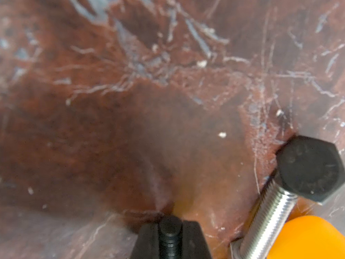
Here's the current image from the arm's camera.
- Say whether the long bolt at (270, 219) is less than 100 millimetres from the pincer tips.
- yes
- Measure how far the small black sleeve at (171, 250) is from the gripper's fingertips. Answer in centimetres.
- Looks like 0.7 centimetres.
